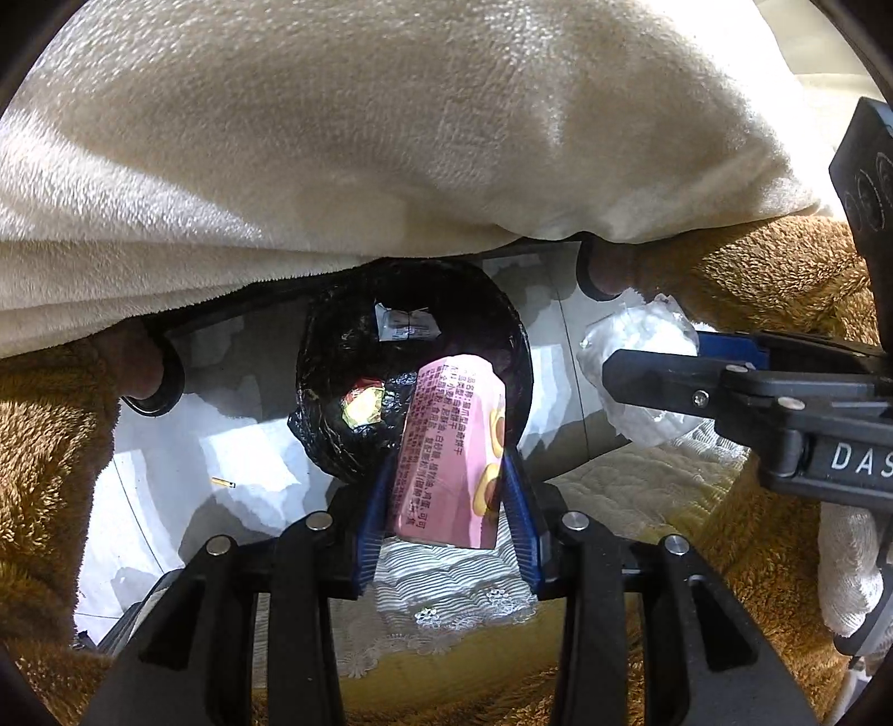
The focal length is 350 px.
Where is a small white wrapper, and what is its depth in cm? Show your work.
Pixel: (405, 324)
Edges: (376, 322), (435, 321)
Size in pixels = sqrt((435 - 376)^2 + (322 - 321)^2) = 59 px
True size: about 7.5 cm
Distance = focal length * true size / size in pixels = 350 * 7.5 / 59 = 44.5 cm
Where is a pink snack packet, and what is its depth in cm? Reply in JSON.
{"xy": [452, 453], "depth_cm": 10.0}
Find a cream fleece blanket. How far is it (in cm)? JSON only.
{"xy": [391, 140], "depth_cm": 6.9}
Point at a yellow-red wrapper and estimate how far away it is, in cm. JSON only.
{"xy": [363, 402], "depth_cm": 41.9}
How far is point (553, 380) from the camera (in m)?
0.547
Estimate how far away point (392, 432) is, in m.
0.433
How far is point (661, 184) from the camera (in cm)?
12.0
